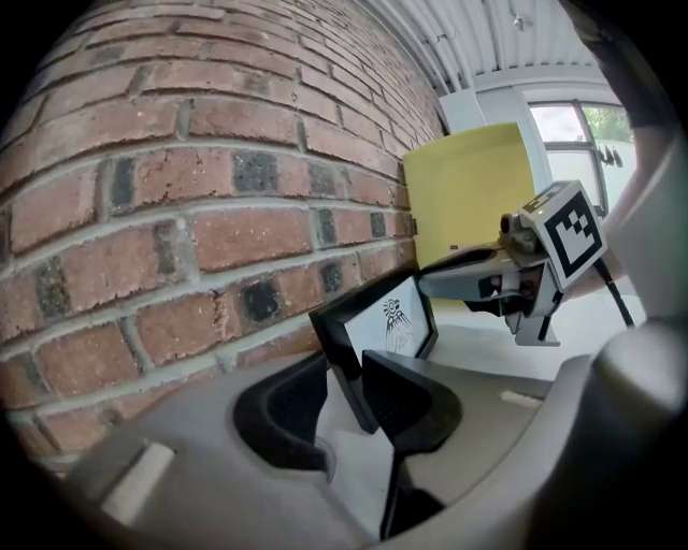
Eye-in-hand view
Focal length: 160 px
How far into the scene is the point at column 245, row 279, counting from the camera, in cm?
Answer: Roughly 12.3 cm.
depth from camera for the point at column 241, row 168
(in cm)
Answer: About 11.2 cm from the camera.
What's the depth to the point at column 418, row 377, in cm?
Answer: Roughly 6.1 cm from the viewpoint.
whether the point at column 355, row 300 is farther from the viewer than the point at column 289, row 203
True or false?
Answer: false
